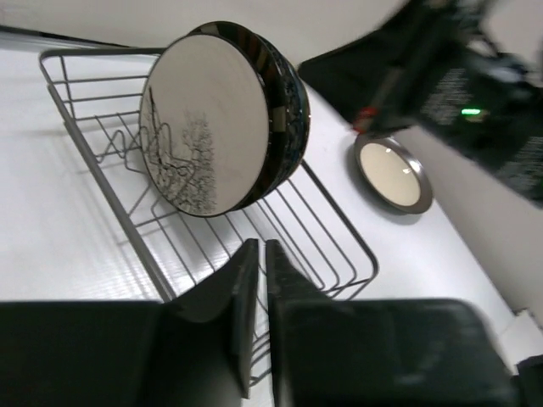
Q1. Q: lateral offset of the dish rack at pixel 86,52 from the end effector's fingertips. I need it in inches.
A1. 8.2 inches to the left

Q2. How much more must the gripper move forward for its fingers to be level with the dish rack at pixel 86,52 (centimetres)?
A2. 29.7 centimetres

